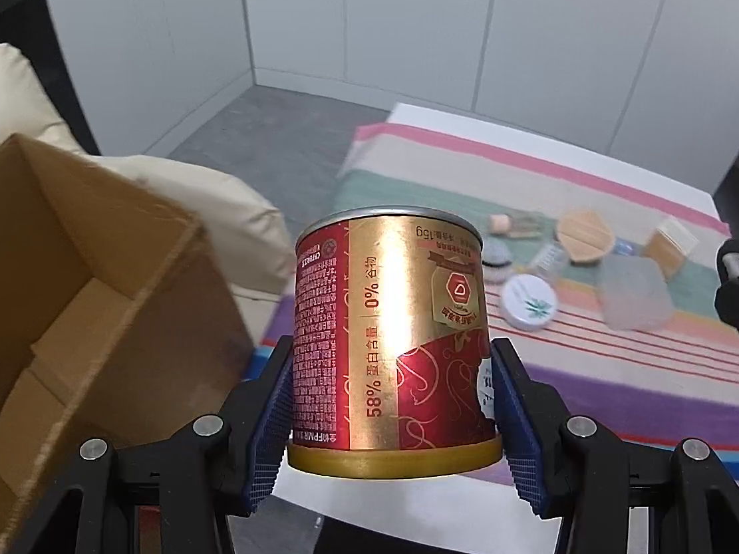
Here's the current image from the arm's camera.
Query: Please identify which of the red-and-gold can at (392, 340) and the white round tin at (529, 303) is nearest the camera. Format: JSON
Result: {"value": "red-and-gold can"}
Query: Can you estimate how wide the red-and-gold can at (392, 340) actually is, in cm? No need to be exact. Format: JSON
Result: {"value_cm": 5}
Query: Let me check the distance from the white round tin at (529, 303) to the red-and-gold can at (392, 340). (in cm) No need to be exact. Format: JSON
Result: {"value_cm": 30}
